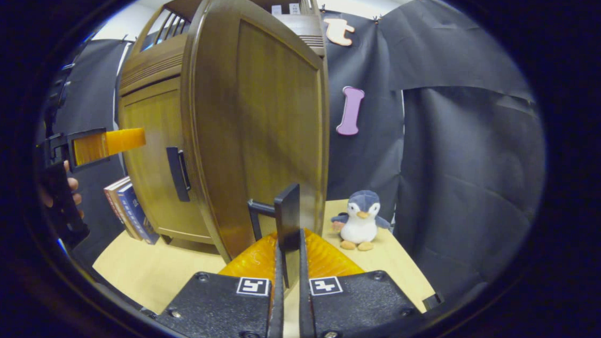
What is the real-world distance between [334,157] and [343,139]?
0.124m

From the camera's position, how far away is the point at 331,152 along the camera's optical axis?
92.1 cm

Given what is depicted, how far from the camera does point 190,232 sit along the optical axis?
12.31 inches

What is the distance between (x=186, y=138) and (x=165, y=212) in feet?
1.123

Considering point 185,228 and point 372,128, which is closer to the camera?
point 185,228

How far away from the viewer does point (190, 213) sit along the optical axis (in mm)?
293

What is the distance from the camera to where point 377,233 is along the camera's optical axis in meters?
0.464

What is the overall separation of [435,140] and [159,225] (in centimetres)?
100.4

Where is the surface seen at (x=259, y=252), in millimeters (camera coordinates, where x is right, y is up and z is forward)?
(-27, -65, 102)

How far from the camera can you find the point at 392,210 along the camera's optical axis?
3.075 feet

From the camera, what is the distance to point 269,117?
0.507 feet

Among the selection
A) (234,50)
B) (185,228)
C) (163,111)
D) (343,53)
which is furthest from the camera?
(343,53)

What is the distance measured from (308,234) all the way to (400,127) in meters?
0.961

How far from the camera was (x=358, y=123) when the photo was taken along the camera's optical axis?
0.881 meters

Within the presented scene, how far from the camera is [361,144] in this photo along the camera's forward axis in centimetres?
90.3

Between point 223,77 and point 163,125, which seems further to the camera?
point 163,125

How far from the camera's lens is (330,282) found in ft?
0.211

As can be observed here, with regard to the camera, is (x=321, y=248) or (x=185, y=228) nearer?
(x=321, y=248)

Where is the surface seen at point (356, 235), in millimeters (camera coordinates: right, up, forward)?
(154, -207, 420)

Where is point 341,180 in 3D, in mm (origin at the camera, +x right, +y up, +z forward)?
(238, -77, 966)

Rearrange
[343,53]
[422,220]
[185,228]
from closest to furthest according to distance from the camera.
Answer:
[185,228] < [422,220] < [343,53]

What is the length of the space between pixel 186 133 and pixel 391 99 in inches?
41.28

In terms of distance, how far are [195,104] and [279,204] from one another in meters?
0.089
